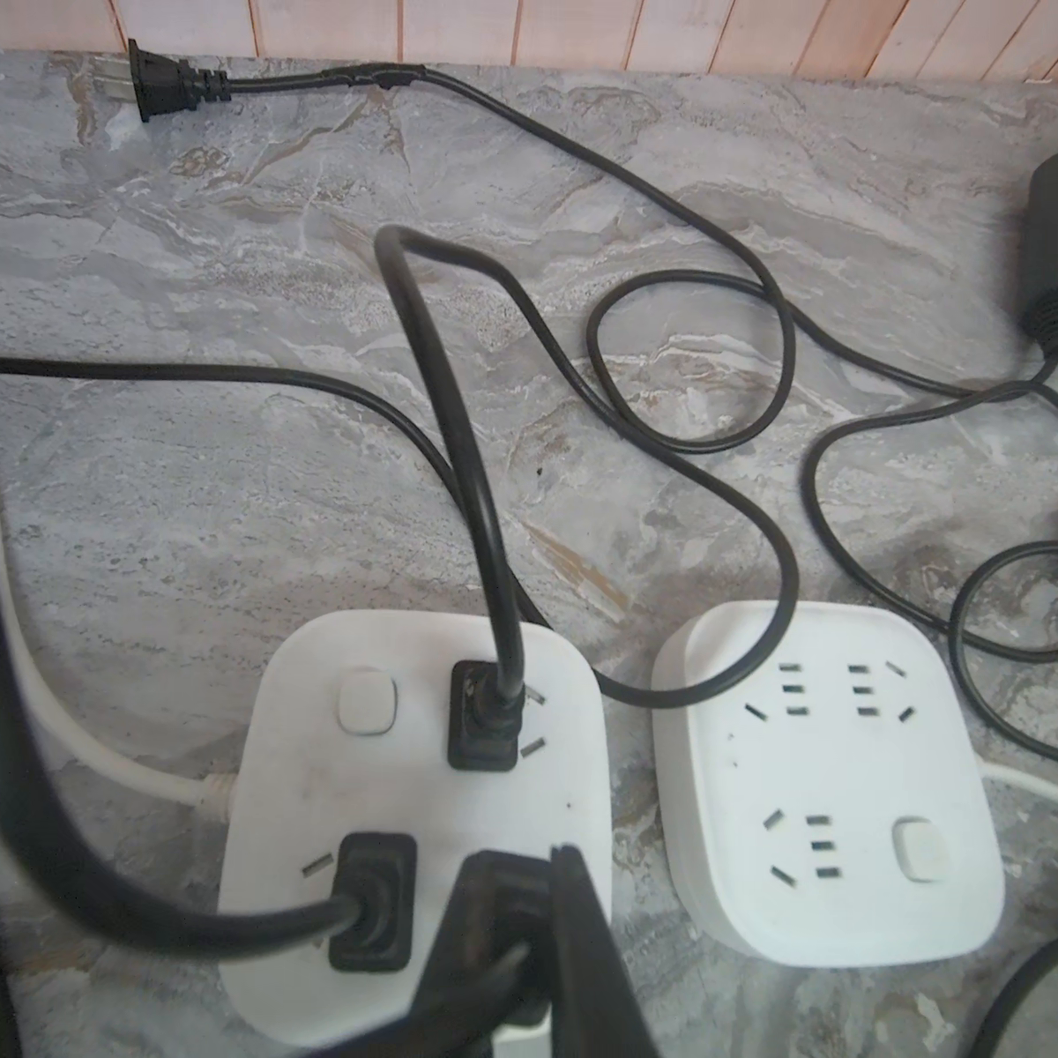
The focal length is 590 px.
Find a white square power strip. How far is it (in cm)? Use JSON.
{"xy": [833, 853], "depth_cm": 16.5}
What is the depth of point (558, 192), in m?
0.294
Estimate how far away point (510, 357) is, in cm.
24.9
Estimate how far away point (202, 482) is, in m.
0.203
